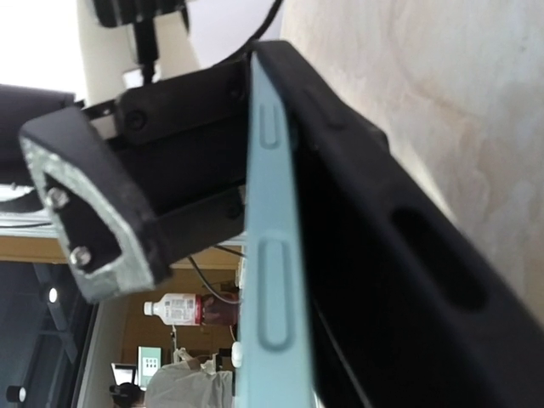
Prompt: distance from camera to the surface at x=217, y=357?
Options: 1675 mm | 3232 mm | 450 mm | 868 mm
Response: 3232 mm

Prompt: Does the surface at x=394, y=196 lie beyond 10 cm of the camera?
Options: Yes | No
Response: No

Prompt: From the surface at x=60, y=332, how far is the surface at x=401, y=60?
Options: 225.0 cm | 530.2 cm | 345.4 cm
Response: 530.2 cm

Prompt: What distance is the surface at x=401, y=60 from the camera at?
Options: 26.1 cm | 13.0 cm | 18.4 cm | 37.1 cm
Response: 18.4 cm

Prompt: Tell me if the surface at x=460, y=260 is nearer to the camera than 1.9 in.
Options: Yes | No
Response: No

